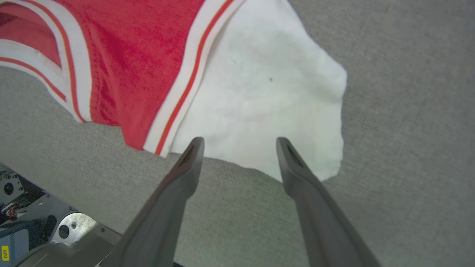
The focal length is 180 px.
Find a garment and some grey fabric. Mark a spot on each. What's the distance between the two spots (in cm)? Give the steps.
Garment: pixel (119, 58), depth ≈ 13.0 cm
Grey fabric: pixel (399, 42), depth ≈ 13.0 cm
Gap across the image ≈ 20.9 cm
Depth gap = 13.0 - 13.0 = 0.0 cm
Straight-line distance = √(gap across the image² + depth gap²) = √(20.9² + 0.0²) = 20.9 cm
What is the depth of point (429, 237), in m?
0.129
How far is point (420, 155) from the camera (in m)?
0.129
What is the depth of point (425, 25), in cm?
13.1
